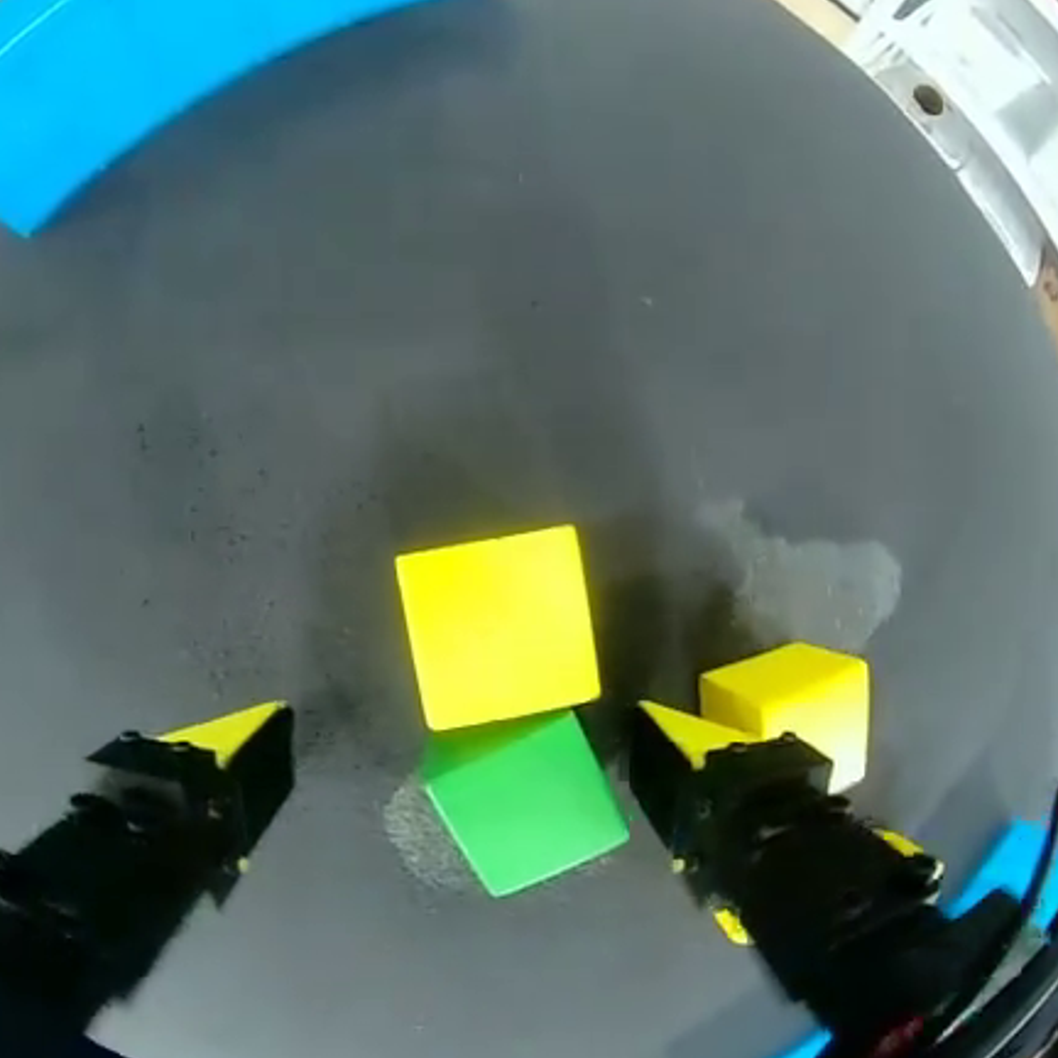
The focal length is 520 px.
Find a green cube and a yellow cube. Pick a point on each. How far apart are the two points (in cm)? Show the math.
Green cube: pixel (520, 789), depth ≈ 7.8 cm
Yellow cube: pixel (498, 606), depth ≈ 7.9 cm
Difference across the image ≈ 3.2 cm
Depth difference = 7.9 - 7.8 = 0.1 cm
Total distance = sqrt(difference across the image^2 + depth difference^2) = sqrt(3.2^2 + 0.1^2) = 3.2 cm
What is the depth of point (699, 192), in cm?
11.1
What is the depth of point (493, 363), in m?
0.109
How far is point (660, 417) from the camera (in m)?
0.108
